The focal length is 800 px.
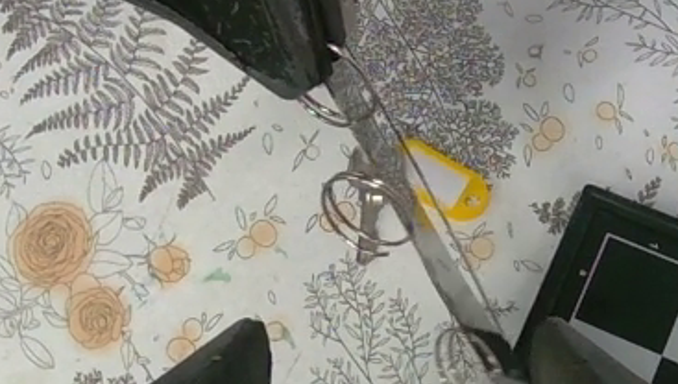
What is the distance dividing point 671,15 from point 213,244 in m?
0.224

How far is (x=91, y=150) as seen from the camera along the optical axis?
14.96 inches

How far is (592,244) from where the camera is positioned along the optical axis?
303mm

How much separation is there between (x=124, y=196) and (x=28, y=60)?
0.292 ft

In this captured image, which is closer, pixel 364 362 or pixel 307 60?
pixel 307 60

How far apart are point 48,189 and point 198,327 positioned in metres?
0.099

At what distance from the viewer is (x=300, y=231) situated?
349 millimetres

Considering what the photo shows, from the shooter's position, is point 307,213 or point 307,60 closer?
point 307,60

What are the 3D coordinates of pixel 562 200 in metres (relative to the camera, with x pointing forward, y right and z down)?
(0.330, 0.094, 0.004)

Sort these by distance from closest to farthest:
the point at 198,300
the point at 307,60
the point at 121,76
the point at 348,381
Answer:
1. the point at 307,60
2. the point at 348,381
3. the point at 198,300
4. the point at 121,76

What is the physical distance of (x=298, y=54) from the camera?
0.516 ft

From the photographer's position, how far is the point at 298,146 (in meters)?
0.360

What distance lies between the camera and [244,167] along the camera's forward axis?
36.3 centimetres

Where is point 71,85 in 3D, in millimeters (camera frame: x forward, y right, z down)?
(392, -126, -50)

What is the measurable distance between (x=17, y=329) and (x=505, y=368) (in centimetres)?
21.5

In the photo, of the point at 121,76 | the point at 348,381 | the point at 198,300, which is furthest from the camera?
the point at 121,76

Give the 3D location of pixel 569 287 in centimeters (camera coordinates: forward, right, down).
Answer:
(30.0, 8.9, 3.7)

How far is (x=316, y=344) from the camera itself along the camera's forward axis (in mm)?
334

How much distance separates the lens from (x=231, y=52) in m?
0.164

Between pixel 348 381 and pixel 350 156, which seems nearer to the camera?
pixel 348 381

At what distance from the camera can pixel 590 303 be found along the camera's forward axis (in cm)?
29.7

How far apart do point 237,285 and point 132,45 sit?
12.9 cm

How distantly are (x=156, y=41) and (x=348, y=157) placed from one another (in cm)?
11.1
